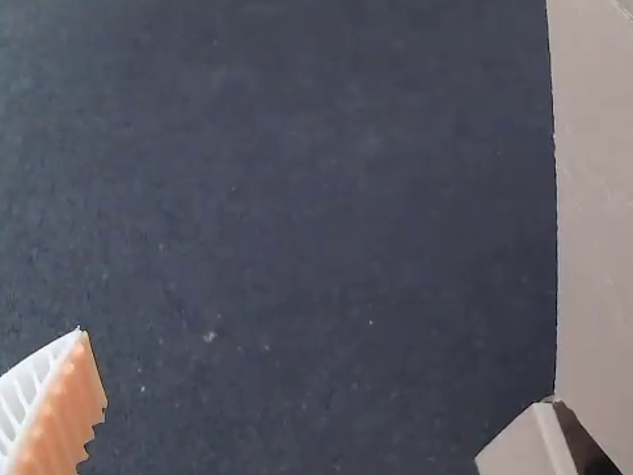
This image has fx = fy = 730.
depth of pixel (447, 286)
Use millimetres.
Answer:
305 mm.
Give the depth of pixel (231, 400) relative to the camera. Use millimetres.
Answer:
280 mm.
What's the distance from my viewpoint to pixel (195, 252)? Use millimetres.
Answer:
312 mm.
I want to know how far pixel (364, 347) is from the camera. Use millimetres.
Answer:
292 mm.
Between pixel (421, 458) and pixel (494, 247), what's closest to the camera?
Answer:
Pixel (421, 458).
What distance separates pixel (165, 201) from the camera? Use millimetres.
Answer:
324 mm.
